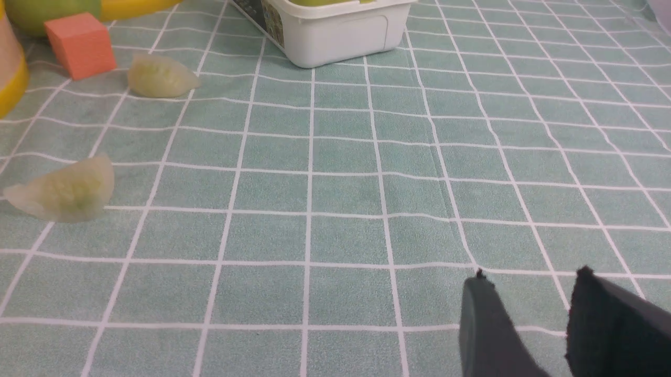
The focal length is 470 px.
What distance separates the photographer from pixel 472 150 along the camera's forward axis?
1.188ft

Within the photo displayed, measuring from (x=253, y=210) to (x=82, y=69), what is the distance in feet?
0.69

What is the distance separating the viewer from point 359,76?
42.7 cm

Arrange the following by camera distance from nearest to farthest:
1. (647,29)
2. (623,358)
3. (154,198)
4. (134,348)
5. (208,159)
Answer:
(623,358)
(134,348)
(154,198)
(208,159)
(647,29)

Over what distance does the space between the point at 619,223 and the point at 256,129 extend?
10.28 inches

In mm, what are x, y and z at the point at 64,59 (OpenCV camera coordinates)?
(-224, -110, 380)

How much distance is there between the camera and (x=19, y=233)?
267mm

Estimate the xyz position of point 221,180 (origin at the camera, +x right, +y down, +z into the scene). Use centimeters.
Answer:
(-8.2, -1.1, 31.4)

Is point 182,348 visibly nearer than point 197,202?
Yes

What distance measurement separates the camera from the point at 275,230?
11.25 inches

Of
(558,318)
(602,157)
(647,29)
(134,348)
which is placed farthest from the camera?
(647,29)

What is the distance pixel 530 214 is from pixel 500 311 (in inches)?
9.47

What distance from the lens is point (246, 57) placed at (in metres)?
0.43

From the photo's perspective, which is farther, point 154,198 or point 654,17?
point 654,17

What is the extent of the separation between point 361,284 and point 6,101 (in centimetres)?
29.3

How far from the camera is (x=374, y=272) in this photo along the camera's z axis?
10.63 inches

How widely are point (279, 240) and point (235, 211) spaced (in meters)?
0.04

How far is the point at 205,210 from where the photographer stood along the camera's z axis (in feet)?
0.96

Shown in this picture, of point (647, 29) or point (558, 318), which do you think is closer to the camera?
point (558, 318)

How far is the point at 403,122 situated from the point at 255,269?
183mm

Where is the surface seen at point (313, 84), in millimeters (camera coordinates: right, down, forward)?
(-28, -97, 411)

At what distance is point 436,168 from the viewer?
34.3 cm

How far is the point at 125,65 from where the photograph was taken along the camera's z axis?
410 mm
